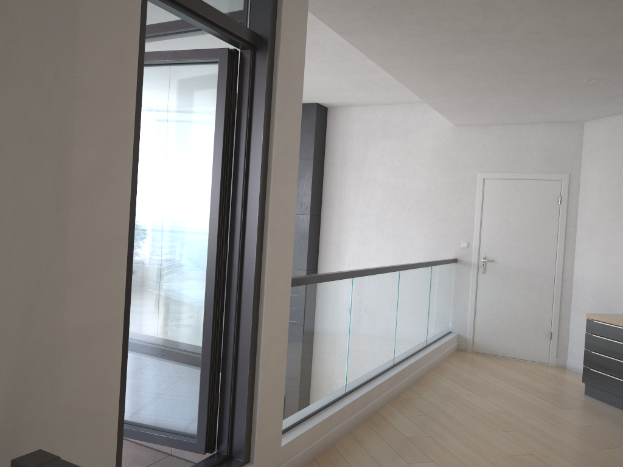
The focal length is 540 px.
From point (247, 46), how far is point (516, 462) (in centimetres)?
294

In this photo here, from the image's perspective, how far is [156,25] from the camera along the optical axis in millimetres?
3102

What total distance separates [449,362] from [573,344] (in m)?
1.35

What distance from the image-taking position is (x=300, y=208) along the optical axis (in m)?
7.17

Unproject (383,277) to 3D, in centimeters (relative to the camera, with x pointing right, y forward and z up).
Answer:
(59, 439, -36)

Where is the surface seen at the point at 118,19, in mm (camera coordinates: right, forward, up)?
(-640, 1788, 709)

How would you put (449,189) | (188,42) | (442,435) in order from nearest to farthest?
(188,42) < (442,435) < (449,189)

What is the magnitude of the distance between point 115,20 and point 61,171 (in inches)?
23.9

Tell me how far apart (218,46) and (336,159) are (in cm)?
444

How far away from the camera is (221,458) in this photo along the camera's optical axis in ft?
8.65

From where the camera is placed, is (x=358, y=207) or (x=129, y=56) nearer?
(x=129, y=56)

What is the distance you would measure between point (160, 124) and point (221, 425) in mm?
1573

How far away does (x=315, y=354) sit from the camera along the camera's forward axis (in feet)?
11.2

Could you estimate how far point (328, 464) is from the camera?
319 cm

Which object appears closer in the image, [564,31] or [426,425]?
[564,31]

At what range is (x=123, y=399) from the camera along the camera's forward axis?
1.95 m

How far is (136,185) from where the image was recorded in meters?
1.94

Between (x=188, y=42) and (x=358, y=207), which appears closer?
(x=188, y=42)

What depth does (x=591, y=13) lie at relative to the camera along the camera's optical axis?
305 cm

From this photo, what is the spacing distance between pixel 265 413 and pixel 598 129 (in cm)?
481

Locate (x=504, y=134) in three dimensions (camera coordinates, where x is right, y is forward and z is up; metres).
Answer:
(2.24, 6.26, 1.15)

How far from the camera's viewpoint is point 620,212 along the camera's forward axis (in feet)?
17.5

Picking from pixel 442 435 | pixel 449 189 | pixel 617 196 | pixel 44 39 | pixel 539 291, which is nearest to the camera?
pixel 44 39
